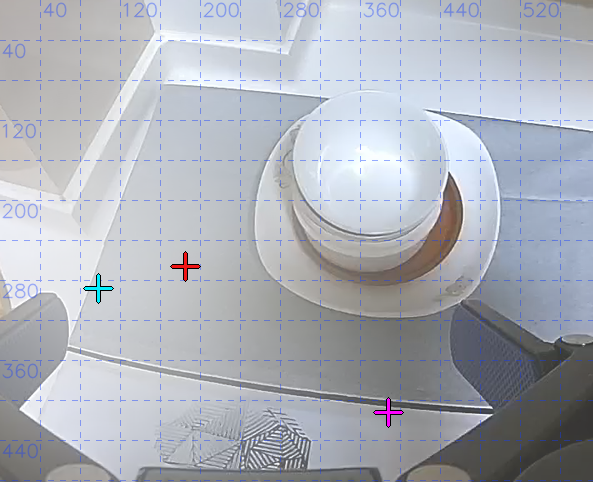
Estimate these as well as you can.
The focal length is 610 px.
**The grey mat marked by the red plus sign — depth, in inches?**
21.3 inches

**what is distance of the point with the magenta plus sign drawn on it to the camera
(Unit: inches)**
18.2 inches

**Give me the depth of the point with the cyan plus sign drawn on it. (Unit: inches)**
21.1 inches

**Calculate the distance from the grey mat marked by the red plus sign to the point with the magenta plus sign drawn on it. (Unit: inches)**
8.6 inches

